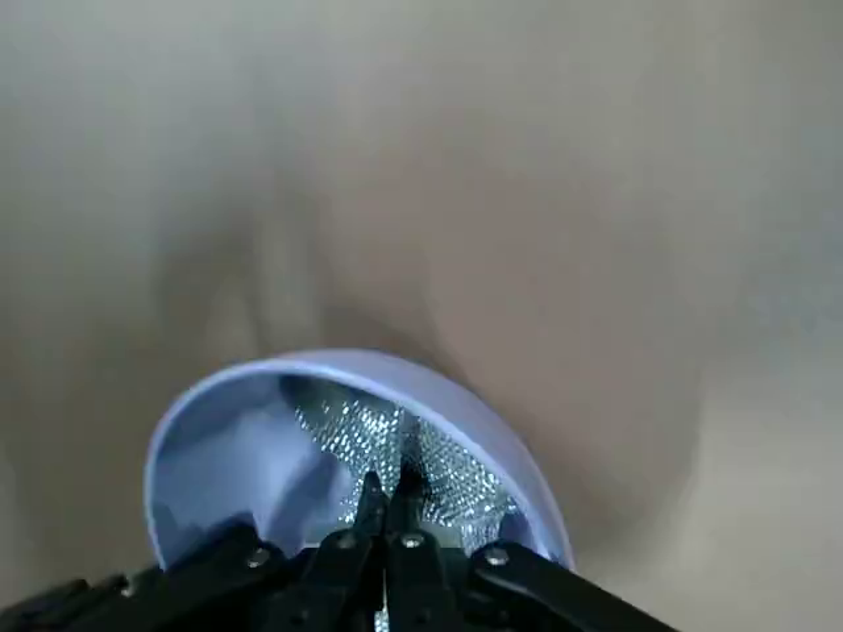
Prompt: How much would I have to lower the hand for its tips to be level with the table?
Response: 0.040 m

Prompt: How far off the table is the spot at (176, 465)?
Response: 0.051 m

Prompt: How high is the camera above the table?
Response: 0.166 m

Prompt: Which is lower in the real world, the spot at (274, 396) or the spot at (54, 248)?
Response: the spot at (54, 248)

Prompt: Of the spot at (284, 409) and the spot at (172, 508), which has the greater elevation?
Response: the spot at (172, 508)

